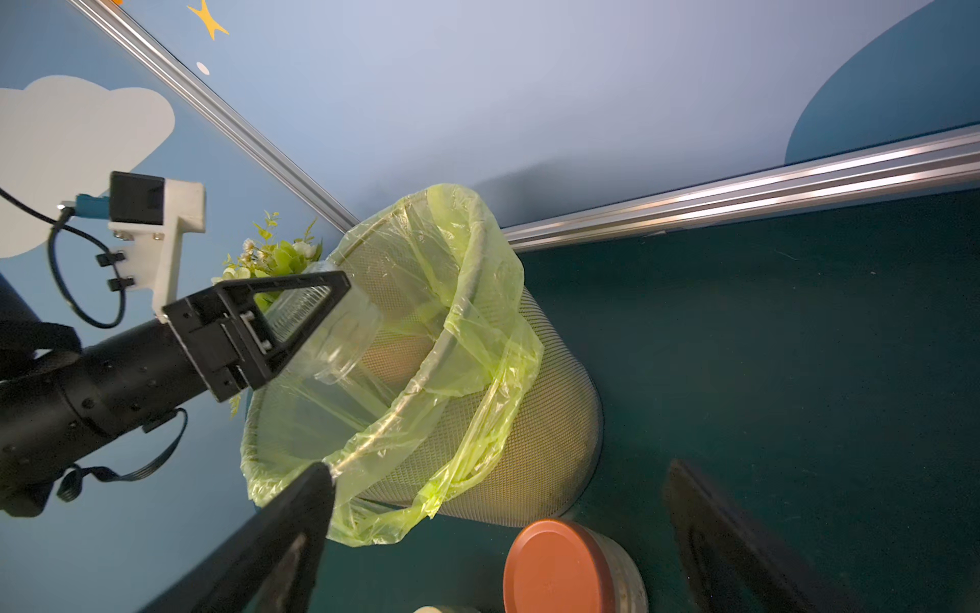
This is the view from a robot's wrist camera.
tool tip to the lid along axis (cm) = 7.9
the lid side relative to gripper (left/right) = right
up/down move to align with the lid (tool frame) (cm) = 20.3 down
